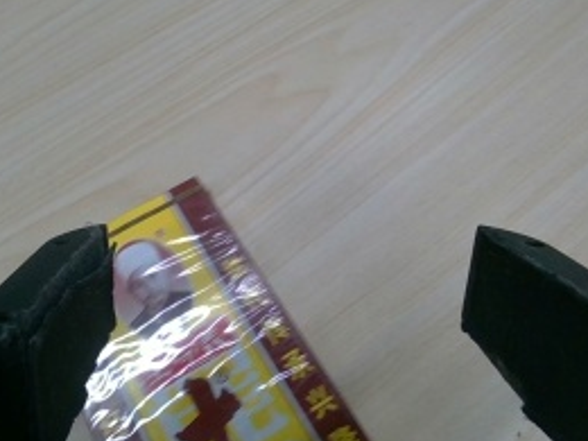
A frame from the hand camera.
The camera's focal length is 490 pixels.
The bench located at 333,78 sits 8.2 in from the camera.
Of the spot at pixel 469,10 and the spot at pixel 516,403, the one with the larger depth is the spot at pixel 469,10.
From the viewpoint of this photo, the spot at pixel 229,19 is 9.0 in away.
